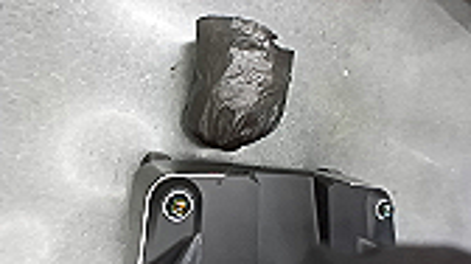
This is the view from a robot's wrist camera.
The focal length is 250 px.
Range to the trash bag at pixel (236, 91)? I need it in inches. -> 24.4 inches.
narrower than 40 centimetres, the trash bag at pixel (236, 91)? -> yes
